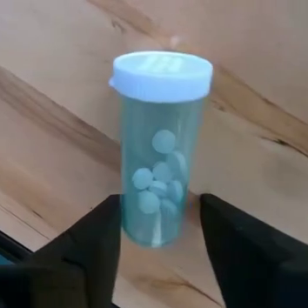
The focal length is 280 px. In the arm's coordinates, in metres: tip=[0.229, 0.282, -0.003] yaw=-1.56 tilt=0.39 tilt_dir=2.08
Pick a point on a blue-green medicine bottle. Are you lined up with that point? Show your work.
Blue-green medicine bottle: pixel (160, 157)
Where the gripper would land: (166, 204)
Gap right in the image ≈ -0.002 m
Gap up in the image ≈ 0.026 m
Image right, in the arm's axes = (cos(yaw), sin(yaw)) = (cos(-1.56), sin(-1.56)) = (0.011, -1.000)
Image up, in the arm's axes = (-sin(yaw), cos(yaw)) = (1.000, 0.011)
Move = gap right * image right + gap up * image up = -0.002 * (0.011, -1.000) + 0.026 * (1.000, 0.011) = (0.026, 0.002) m
New position = tip + move = (0.229, 0.282) + (0.026, 0.002) = (0.255, 0.284) m
Distance to move = sqrt(0.026^2 + 0.002^2) = 0.026 m
Lined up (within 0.02 m)? 0.026 >= 0.02, so no
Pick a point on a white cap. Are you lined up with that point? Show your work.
White cap: pixel (162, 73)
Where the gripper would land: (166, 204)
Gap right in the image ≈ -0.001 m
Gap up in the image ≈ 0.054 m
Image right, in the arm's axes = (cos(yaw), sin(yaw)) = (cos(-1.56), sin(-1.56)) = (0.011, -1.000)
Image up, in the arm's axes = (-sin(yaw), cos(yaw)) = (1.000, 0.011)
Move = gap right * image right + gap up * image up = -0.001 * (0.011, -1.000) + 0.054 * (1.000, 0.011) = (0.054, 0.002) m
New position = tip + move = (0.229, 0.282) + (0.054, 0.002) = (0.283, 0.284) m
Distance to move = sqrt(0.054^2 + 0.002^2) = 0.054 m
Lined up (within 0.02 m)? 0.054 >= 0.02, so no
